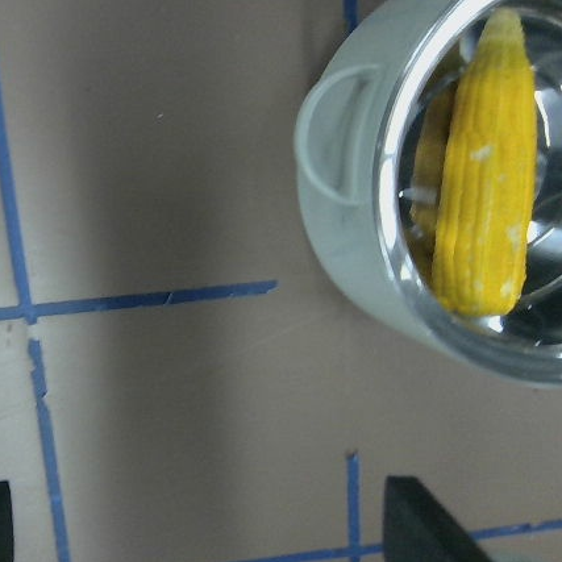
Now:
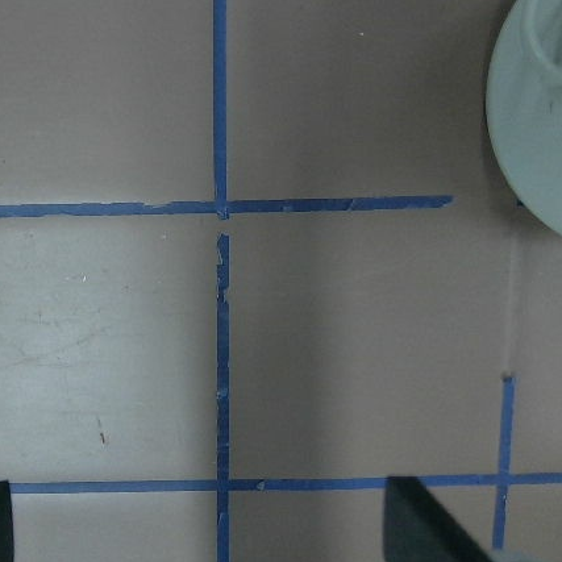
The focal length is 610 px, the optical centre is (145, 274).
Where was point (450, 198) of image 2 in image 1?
[275, 283]
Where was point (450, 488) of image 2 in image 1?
out of view
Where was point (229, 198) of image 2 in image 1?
[35, 301]
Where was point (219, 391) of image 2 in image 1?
[51, 498]
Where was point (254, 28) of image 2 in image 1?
[39, 114]
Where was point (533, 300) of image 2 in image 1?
[372, 377]
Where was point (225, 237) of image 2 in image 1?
[36, 342]
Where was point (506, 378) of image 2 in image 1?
[349, 455]
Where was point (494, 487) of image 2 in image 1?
[346, 559]
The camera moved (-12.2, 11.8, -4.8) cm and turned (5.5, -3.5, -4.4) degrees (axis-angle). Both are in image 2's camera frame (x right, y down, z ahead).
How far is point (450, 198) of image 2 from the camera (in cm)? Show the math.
In image 1: (275, 283)
Lens distortion: small
Corrected for the turn = (275, 283) rotated by (-5.5, 3.5, 4.4) degrees = (312, 354)
Parallax in y = 354 - 198 = 156 px
Pixels from centre = 354 - 274 = 80 px
Depth = (focal length · move down - pixels from centre · move ahead) / parallax = (610 · 11.8 - 80 · (-4.8)) / 156 = (7198 - (-384)) / 156 = 7582 / 156 = 48.6 cm
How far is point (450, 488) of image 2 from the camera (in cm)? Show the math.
In image 1: out of view, so can't triangulate
Estimated depth ≈ 52.3 cm
